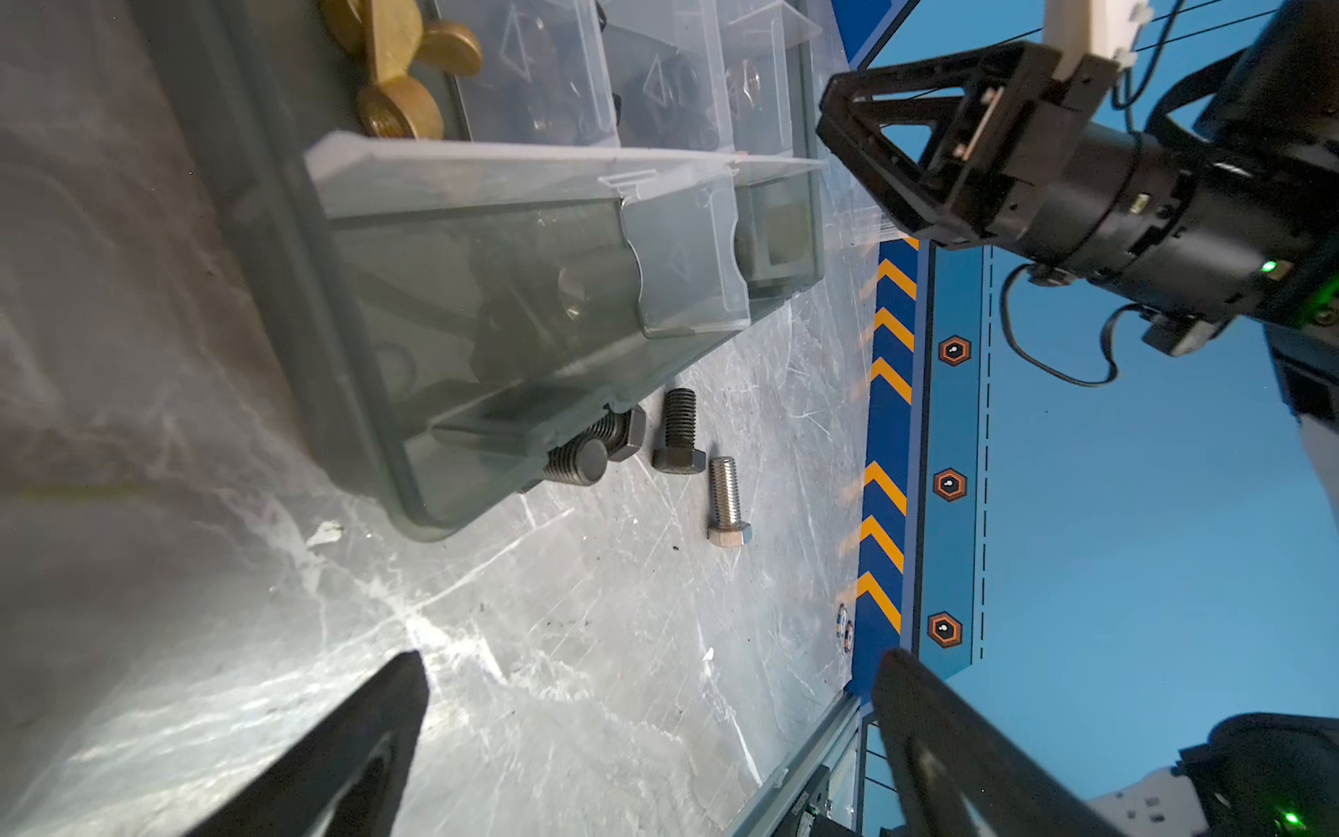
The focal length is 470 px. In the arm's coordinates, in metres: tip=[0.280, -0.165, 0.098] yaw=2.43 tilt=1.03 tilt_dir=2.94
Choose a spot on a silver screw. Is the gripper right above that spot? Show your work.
Silver screw: pixel (732, 533)
Where the gripper would land: (413, 585)
Offset right in the picture ≈ 0.183 m
Offset up in the picture ≈ -0.024 m (measured parallel to the ground, though from here the point appears above the landing spot)
Picture right, in the arm's axes = (cos(yaw), sin(yaw)) = (cos(2.43), sin(2.43)) = (-0.757, 0.653)
Picture up, in the arm's axes = (-sin(yaw), cos(yaw)) = (-0.653, -0.757)
Move = offset right × picture right + offset up × picture up = 0.183 × (-0.757, 0.653) + (-0.024) × (-0.653, -0.757) = (-0.123, 0.138) m
Goal = tip + move = (0.280, -0.165) + (-0.123, 0.138) = (0.157, -0.027) m
Length of the move = √((-0.123)² + 0.138²) = 0.185 m
Lined up (within 0.02 m)? 0.185 ≥ 0.02, so no
